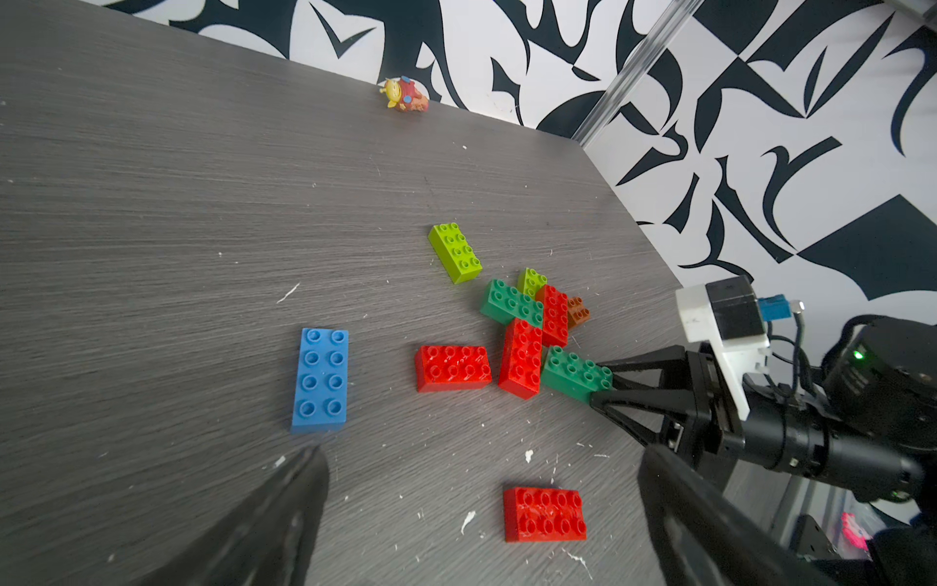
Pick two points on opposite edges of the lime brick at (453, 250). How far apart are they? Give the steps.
Physical size ~ 6.8 cm
Edge pixels: (438, 225), (471, 279)
Size in the image = sqrt((471 - 438)**2 + (279 - 225)**2) = 63 px
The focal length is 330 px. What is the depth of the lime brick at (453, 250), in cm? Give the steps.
Distance from the camera = focal length * physical size / size in the image = 330 * 6.8 / 63 = 35.6 cm
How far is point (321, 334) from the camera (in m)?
0.24
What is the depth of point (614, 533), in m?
0.29
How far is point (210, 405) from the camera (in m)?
0.20
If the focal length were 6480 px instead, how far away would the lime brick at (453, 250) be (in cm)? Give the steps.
Distance from the camera = focal length * physical size / size in the image = 6480 * 6.8 / 63 = 699.4 cm
